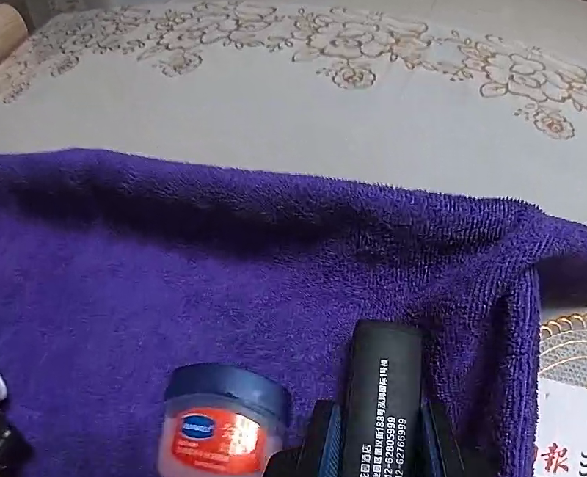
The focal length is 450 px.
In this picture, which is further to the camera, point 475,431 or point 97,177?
point 97,177

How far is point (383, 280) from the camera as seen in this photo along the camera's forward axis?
0.460 feet

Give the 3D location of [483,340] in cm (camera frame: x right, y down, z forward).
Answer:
(5.1, 2.7, 11.1)

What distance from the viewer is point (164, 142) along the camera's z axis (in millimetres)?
221

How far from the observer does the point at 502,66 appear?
244mm

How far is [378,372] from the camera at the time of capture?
0.117 m

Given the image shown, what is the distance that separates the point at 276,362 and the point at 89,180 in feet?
0.327

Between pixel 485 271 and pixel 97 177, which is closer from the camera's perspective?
pixel 485 271

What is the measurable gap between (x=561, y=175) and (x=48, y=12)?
166.1 centimetres

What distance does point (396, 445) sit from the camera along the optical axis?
4.11 inches

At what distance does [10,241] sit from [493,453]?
0.211m

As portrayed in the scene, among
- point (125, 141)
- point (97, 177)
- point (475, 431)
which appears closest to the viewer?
point (475, 431)

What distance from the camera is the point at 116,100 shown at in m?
0.255

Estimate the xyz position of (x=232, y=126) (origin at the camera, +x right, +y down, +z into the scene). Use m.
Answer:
(-0.032, -0.056, 0.222)

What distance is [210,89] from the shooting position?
0.247 metres

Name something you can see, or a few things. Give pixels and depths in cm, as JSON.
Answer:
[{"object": "Vaseline jar", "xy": [225, 435], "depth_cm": 10.7}, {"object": "floral tablecloth", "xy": [335, 108], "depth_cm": 22.3}, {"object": "towel", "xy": [225, 248], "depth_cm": 15.9}, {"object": "black lighter", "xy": [381, 424], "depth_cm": 10.8}]

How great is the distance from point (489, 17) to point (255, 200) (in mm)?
1365

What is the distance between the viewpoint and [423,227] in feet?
0.422
